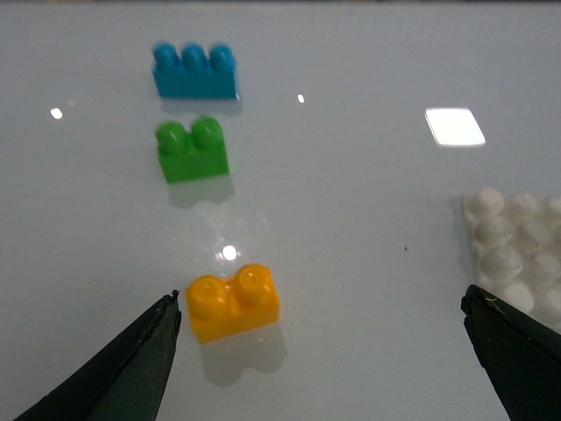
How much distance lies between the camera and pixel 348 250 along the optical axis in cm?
31.8

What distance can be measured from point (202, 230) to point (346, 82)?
29.0cm

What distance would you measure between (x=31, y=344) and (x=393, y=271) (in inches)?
11.66

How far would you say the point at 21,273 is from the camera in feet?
0.973

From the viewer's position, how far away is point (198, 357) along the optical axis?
0.260m

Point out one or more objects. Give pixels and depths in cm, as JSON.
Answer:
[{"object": "orange-yellow two-stud plastic block", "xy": [232, 303], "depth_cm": 23.8}]

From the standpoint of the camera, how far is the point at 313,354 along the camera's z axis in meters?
0.264

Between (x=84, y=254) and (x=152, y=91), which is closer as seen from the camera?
(x=84, y=254)

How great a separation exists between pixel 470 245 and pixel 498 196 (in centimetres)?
5.3

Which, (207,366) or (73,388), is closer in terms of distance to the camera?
(73,388)

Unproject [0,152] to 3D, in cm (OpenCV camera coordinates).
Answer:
(-30.5, -6.9, 37.7)

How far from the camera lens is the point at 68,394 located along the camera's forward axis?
2.54 inches

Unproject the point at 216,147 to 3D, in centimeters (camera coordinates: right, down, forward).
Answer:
(-6.0, -6.4, 32.9)

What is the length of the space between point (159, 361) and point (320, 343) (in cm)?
20.3

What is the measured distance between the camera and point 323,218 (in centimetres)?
33.7

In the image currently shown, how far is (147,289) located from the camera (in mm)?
290

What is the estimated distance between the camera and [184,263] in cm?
30.5

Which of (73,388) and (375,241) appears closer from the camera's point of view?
(73,388)
